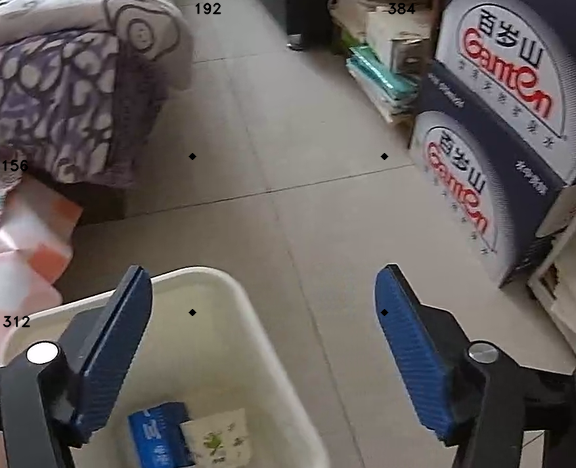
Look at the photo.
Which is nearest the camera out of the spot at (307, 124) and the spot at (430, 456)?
spot at (430, 456)
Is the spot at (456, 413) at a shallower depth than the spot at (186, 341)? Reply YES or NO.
YES
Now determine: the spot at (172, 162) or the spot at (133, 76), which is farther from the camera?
spot at (172, 162)
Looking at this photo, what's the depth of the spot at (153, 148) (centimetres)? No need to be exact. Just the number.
87
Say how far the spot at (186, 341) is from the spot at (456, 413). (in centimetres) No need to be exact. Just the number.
35
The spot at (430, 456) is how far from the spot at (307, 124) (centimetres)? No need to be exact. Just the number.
74
